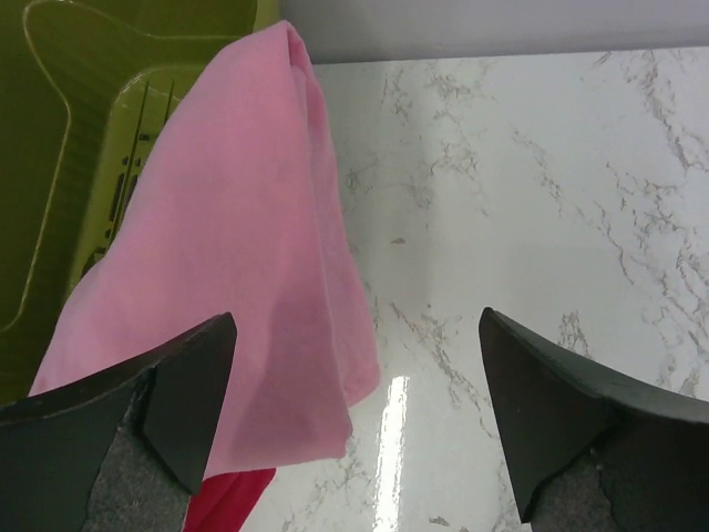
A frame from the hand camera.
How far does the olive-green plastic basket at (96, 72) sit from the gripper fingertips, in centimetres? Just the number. 42.4
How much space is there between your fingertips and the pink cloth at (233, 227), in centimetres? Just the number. 7.6
